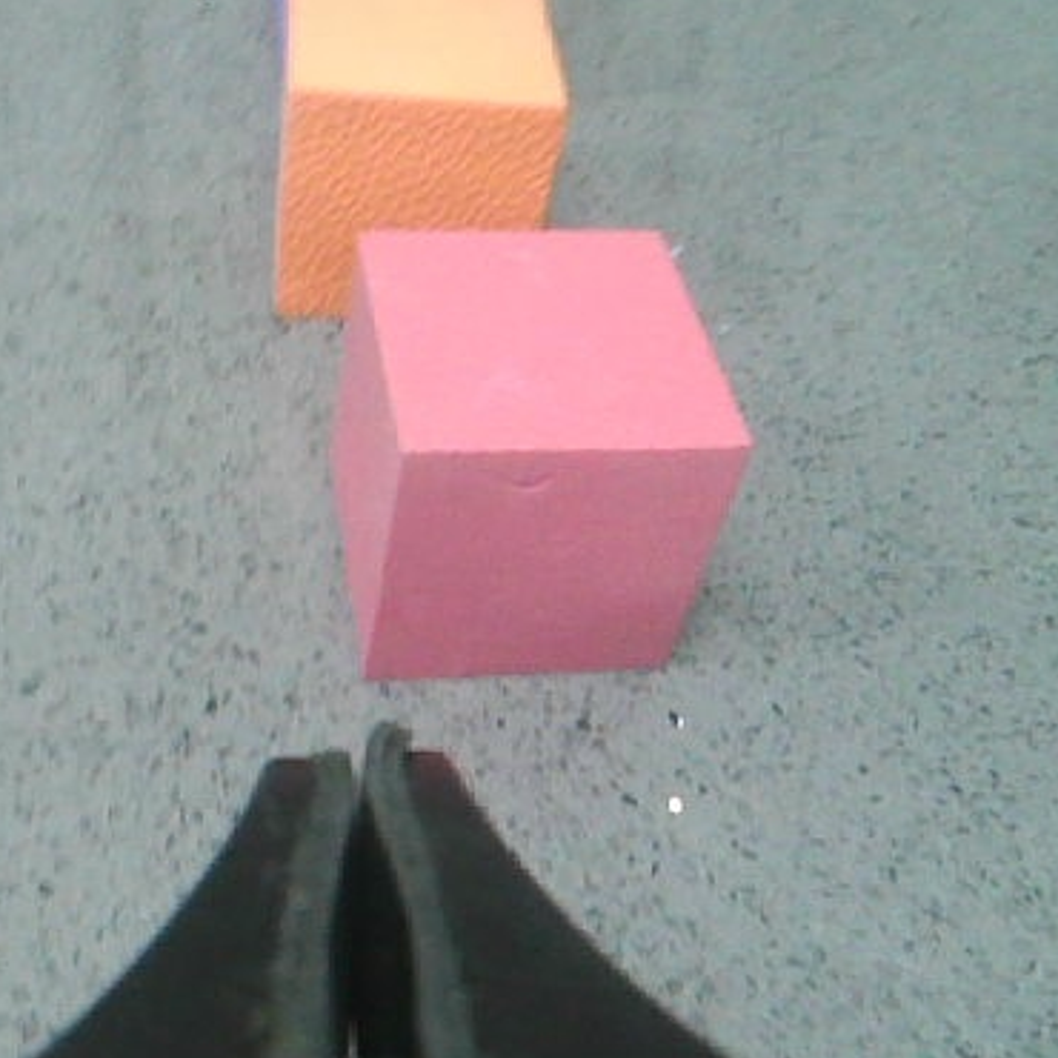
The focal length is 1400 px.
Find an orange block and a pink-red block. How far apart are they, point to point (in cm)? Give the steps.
Orange block: pixel (424, 101), depth ≈ 30.0 cm
Pink-red block: pixel (539, 441), depth ≈ 22.8 cm
Difference in the image plane ≈ 7.8 cm
Depth difference = 30.0 − 22.8 = 7.2 cm
Distance = √(difference in the image plane² + depth difference²) = √(7.8² + 7.2²) = 10.6 cm
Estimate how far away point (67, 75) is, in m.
0.41
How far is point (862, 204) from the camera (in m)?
0.40
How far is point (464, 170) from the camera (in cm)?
31.0
